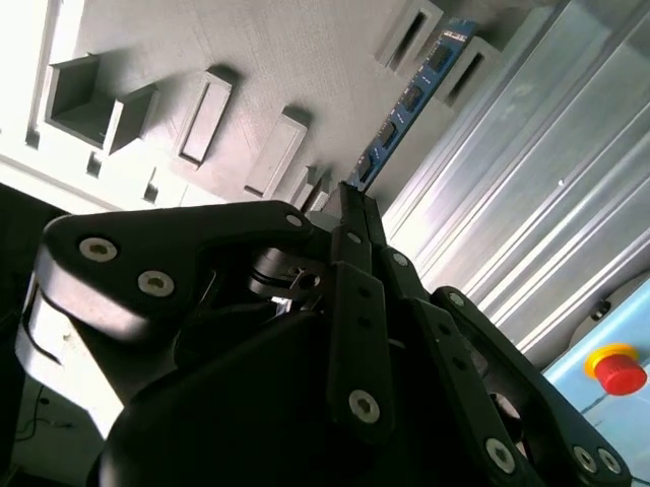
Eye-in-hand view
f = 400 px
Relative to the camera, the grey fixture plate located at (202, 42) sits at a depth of twenty-two centimetres.
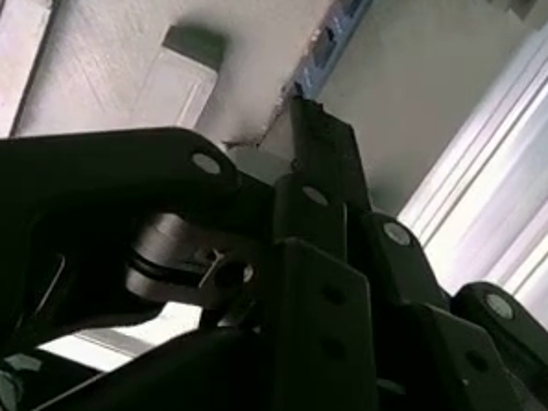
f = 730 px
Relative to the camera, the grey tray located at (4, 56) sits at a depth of twenty centimetres.
